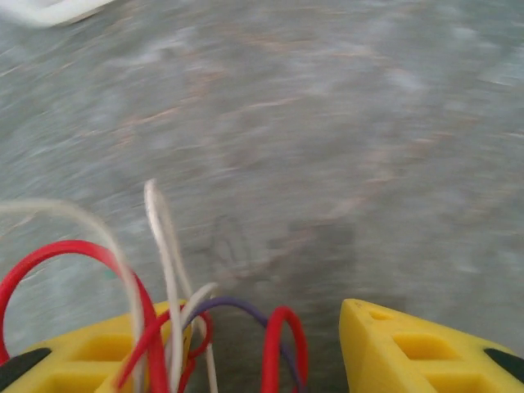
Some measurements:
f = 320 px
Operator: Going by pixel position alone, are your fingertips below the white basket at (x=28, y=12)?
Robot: yes
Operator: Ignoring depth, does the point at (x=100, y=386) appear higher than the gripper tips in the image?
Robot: no
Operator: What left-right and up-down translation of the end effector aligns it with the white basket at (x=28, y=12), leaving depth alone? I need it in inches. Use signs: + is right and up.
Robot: [-3.3, +3.2]
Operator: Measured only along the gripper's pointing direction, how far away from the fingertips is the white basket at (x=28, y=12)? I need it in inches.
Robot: 2.4
